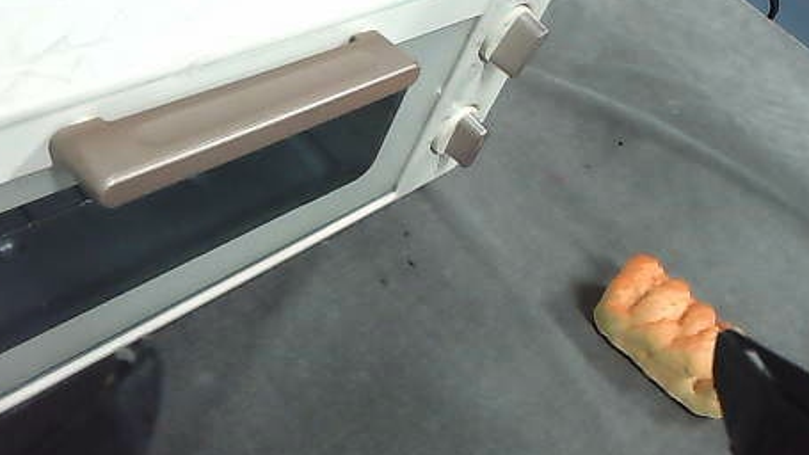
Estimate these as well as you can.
Is the bread left or right of the gripper, and by how much, in mm? 134 right
Tell me whether the handle is left or right of the end effector. left
How far does the camera sit from the bread, in mm? Number only. 482
how far forward along the gripper's axis is the handle relative to the finger tips
I need it in mm. Number only. 148
